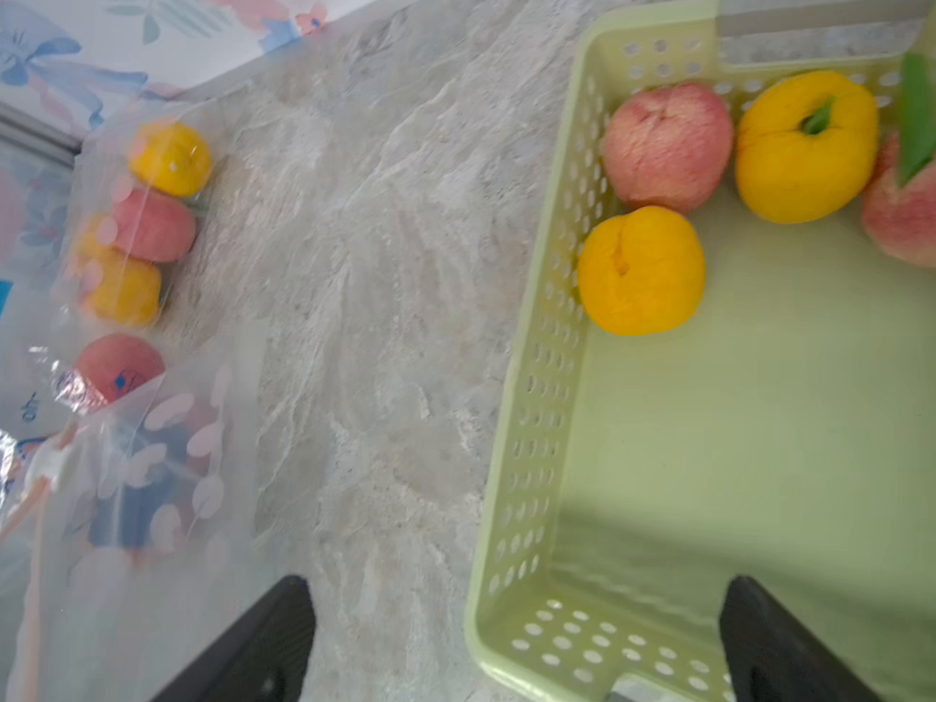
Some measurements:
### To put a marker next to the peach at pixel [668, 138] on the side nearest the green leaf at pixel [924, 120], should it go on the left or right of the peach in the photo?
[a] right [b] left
a

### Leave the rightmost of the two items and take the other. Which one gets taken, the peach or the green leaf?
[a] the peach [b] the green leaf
a

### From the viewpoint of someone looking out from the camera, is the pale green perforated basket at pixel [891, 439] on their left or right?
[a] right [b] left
a

